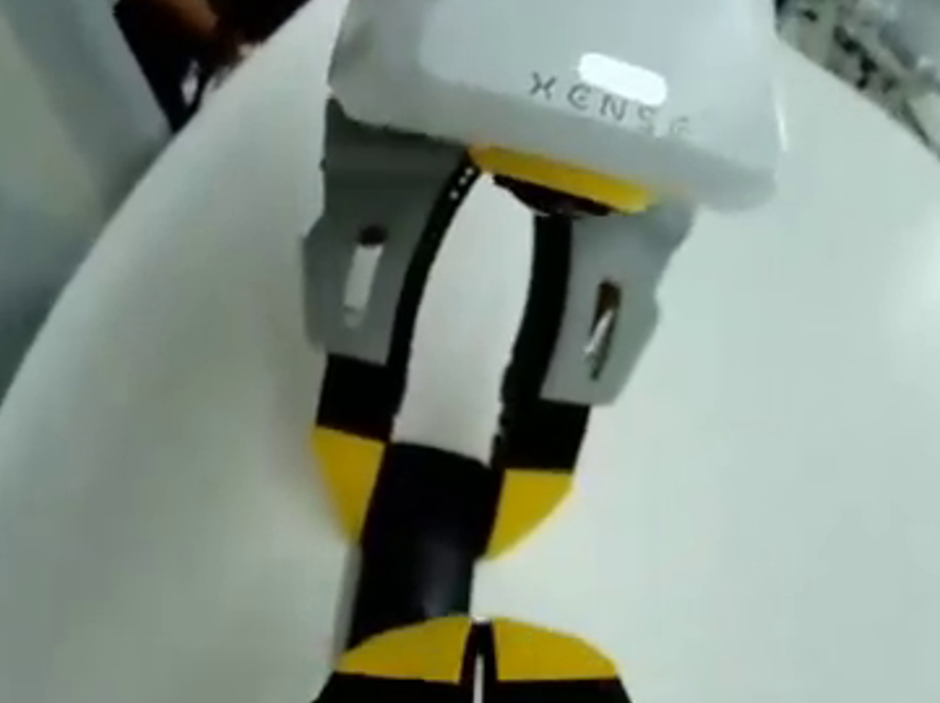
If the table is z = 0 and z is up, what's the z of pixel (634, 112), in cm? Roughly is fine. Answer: It's 16 centimetres up.
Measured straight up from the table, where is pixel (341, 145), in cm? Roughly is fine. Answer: Its height is 11 centimetres.
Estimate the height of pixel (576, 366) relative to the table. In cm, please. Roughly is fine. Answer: It's 7 centimetres up.
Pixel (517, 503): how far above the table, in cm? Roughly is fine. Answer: Its height is 4 centimetres.
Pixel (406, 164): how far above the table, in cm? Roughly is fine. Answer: Its height is 10 centimetres.
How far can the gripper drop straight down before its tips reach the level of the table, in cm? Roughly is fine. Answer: The drop is 6 centimetres.
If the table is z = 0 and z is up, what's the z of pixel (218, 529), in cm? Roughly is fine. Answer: It's 0 centimetres up.
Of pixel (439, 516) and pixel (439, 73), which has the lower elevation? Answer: Pixel (439, 516) is lower.
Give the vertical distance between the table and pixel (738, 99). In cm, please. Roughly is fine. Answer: Its height is 17 centimetres.
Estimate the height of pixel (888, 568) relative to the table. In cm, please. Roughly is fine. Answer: Its height is 0 centimetres.
